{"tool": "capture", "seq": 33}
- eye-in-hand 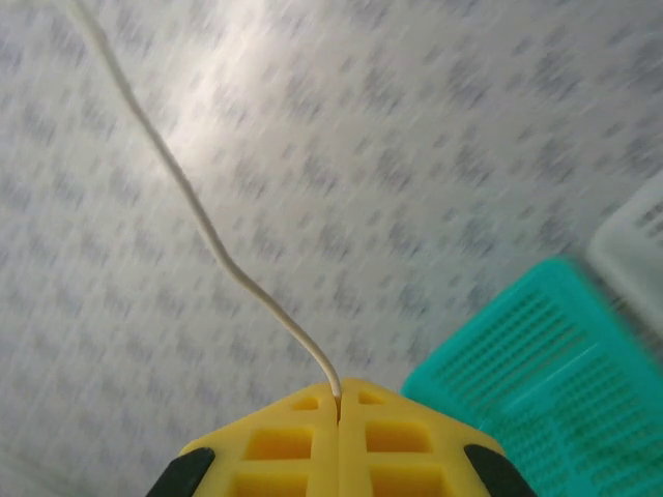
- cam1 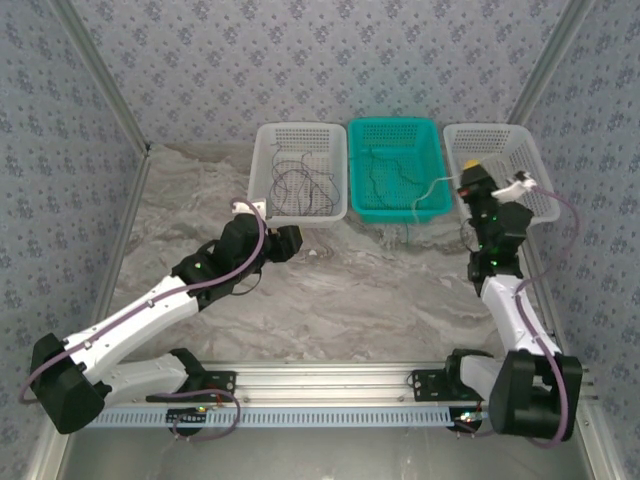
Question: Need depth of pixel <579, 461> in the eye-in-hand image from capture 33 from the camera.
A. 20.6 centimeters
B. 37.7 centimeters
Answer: B

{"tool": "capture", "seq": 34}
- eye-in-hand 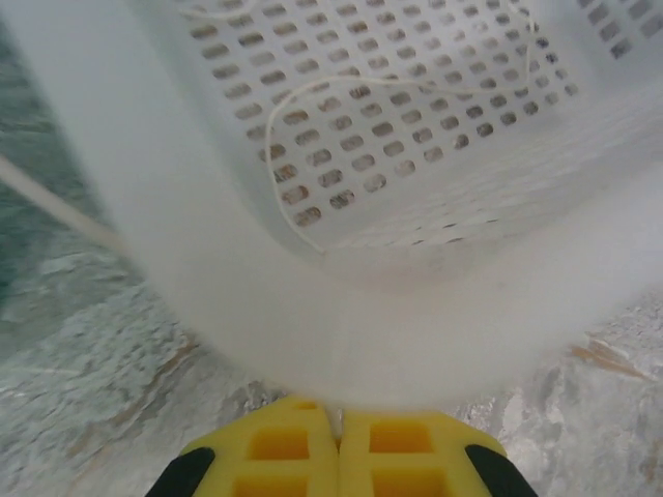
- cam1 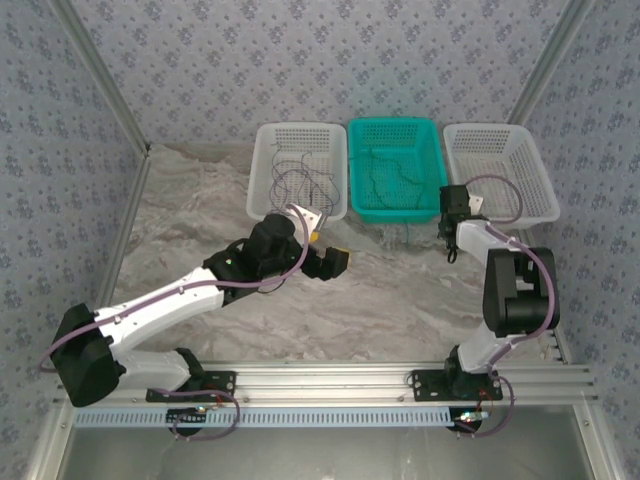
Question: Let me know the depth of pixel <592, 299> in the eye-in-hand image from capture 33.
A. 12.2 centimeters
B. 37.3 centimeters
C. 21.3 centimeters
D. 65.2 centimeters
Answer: B

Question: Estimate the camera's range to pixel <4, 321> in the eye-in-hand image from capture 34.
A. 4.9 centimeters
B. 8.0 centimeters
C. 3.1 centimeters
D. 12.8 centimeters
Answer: D

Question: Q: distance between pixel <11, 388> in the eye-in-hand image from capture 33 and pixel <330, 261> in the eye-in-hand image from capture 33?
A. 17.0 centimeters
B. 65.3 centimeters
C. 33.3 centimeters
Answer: B

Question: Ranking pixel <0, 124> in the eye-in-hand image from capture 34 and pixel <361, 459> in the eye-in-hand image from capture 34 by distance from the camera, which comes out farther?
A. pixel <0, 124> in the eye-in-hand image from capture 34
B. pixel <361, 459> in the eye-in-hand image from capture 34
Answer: A

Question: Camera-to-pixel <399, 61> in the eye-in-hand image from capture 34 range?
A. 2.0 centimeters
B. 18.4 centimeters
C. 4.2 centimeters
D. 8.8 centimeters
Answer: B

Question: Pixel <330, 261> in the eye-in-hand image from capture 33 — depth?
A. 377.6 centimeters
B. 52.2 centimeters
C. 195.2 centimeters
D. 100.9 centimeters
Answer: B

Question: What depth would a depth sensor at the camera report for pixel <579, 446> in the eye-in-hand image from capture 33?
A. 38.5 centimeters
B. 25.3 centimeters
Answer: A

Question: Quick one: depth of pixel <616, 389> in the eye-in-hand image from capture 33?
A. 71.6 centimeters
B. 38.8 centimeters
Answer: B

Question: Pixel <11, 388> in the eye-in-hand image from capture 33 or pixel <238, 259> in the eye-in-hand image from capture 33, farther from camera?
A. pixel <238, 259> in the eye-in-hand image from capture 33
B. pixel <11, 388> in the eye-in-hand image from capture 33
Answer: B

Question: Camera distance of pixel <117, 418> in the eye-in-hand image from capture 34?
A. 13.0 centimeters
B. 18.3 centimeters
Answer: A

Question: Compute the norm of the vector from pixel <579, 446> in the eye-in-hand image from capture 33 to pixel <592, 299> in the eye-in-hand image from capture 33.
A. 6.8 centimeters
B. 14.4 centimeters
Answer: B

